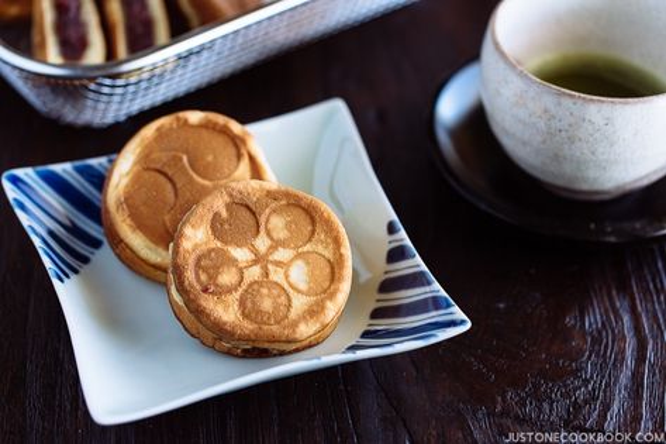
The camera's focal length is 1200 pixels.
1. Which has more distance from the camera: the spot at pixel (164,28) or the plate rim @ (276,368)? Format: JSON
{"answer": "spot at pixel (164,28)"}
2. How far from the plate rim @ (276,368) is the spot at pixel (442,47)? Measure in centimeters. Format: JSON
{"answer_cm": 27.8}
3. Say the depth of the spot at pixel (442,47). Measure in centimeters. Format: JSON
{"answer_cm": 67.6}
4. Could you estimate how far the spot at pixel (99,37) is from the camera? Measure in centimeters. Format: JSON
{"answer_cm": 64.4}
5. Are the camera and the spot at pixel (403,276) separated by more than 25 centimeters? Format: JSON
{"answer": true}
